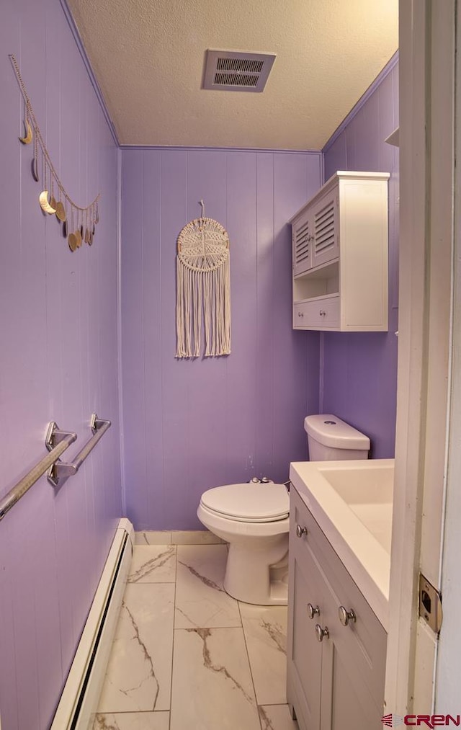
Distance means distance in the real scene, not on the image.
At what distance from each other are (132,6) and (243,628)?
7.66 ft

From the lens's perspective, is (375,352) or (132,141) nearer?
(375,352)

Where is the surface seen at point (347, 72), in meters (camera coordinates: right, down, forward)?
(0.46, -1.16, 1.53)

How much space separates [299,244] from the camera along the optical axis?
2.01m

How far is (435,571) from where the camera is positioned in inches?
17.9

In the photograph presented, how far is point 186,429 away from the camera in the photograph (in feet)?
7.28

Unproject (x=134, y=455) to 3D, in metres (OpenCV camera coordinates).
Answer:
(-0.55, 0.51, 2.21)

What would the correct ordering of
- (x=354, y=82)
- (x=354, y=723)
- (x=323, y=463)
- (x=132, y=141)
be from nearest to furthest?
1. (x=354, y=723)
2. (x=323, y=463)
3. (x=354, y=82)
4. (x=132, y=141)

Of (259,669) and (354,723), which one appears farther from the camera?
(259,669)

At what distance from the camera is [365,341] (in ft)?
5.53

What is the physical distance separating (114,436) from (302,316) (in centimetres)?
116

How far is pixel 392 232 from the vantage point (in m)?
1.49

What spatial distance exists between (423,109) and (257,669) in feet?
5.80

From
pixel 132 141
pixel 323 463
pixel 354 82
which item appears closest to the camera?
pixel 323 463

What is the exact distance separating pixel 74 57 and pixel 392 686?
182 cm

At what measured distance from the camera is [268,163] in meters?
2.16

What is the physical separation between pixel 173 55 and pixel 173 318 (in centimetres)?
116

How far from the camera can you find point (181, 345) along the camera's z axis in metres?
2.17

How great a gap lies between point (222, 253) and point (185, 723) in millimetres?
2002

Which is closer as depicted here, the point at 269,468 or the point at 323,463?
the point at 323,463

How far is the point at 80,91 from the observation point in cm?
137

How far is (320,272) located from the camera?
1.88 metres

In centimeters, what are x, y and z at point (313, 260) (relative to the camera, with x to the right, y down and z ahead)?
(39, -49, 181)
